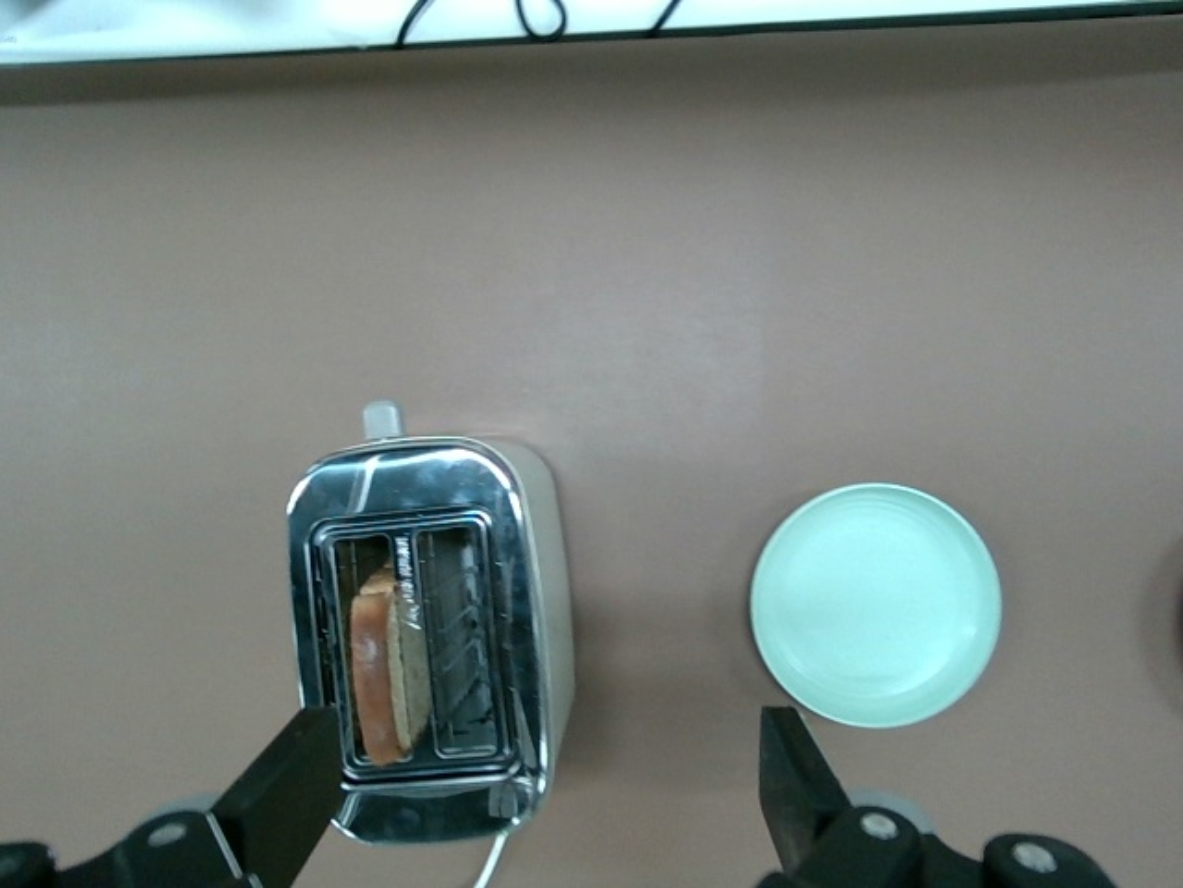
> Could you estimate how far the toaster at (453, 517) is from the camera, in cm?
43.3 centimetres
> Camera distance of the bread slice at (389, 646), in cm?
40.5 centimetres
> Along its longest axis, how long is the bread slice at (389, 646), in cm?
11.3 centimetres
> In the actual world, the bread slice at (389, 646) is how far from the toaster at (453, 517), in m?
0.083 metres
